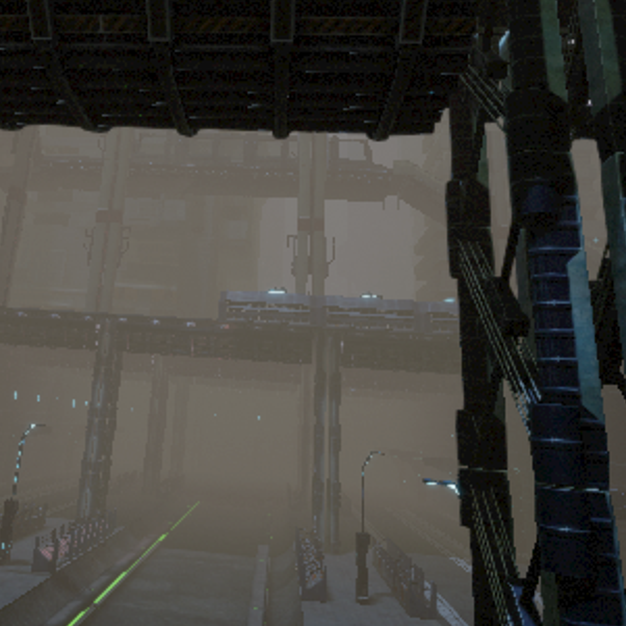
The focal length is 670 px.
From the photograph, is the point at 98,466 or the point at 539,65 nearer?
the point at 539,65

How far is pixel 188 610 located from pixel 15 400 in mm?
36720

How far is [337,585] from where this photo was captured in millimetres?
32464

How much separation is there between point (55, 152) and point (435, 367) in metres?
51.4

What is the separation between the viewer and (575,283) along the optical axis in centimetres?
651

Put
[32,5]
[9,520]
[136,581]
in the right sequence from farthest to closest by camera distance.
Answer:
[136,581] → [9,520] → [32,5]

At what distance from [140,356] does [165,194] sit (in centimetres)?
1614

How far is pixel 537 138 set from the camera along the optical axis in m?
6.67

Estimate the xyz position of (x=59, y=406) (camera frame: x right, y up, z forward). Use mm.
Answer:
(-27814, -9839, 72049)

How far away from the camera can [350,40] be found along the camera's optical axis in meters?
6.95

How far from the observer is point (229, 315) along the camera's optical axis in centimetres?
4082

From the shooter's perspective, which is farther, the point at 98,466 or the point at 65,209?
the point at 65,209

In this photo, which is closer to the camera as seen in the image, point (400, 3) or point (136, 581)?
point (400, 3)

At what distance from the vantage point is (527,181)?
21.8ft

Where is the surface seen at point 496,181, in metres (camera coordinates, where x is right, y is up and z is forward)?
(14.14, 10.82, 54.55)

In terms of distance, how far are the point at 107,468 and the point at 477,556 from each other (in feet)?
122

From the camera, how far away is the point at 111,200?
52.4 metres

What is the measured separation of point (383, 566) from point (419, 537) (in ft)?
53.1

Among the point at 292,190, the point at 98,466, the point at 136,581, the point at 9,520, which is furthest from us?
the point at 292,190

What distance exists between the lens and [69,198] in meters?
70.6

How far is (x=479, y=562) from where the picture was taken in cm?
869

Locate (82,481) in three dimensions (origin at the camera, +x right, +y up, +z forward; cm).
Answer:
(-1362, -952, 3955)

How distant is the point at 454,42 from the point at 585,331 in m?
3.16
